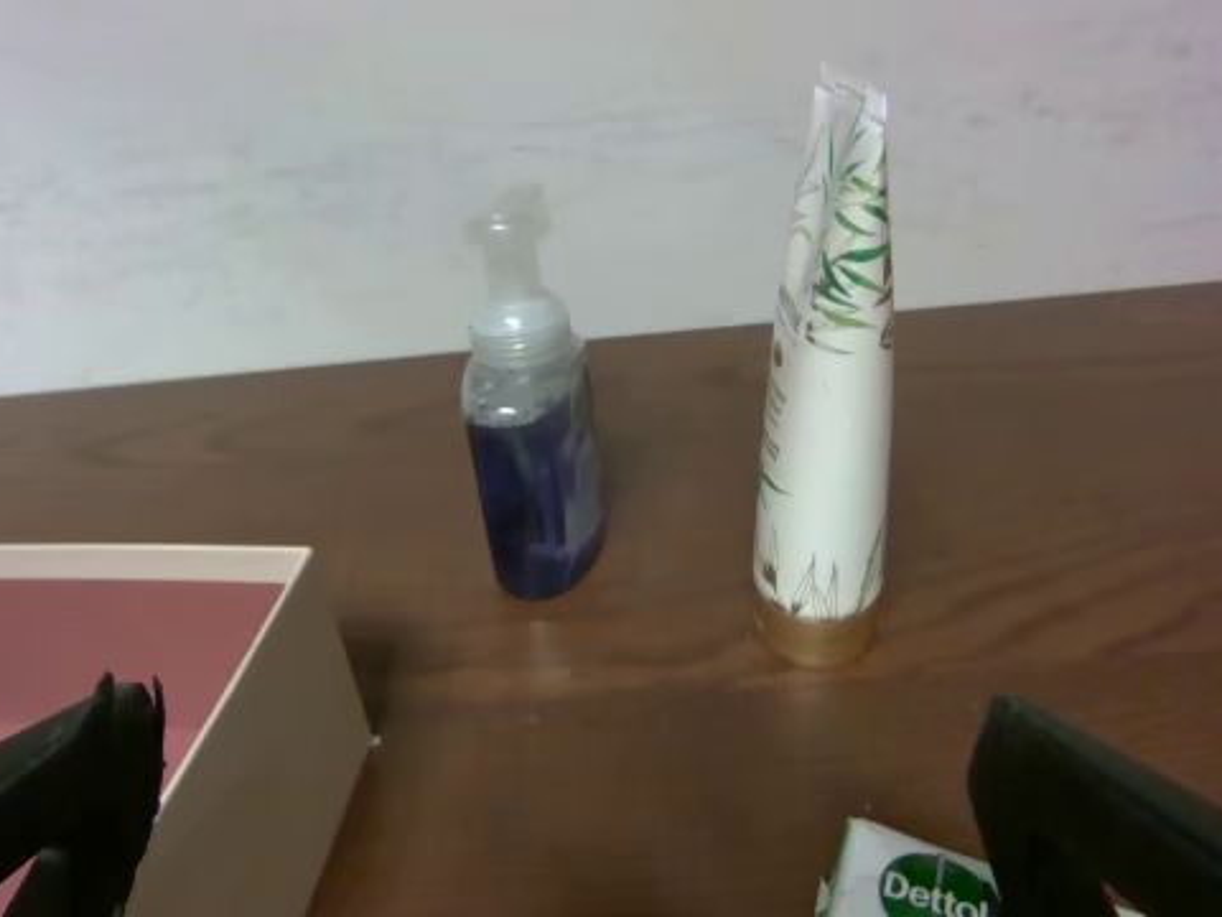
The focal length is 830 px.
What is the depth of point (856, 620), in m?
0.306
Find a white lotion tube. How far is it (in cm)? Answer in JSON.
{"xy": [826, 406], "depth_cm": 26.5}
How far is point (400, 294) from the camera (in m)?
0.578
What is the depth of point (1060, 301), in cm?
58.9
